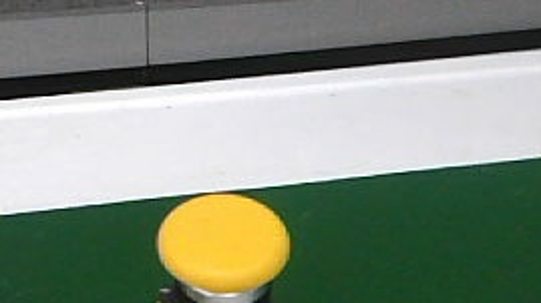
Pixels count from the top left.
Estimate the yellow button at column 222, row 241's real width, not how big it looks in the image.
0.04 m

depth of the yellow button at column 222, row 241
0.29 m

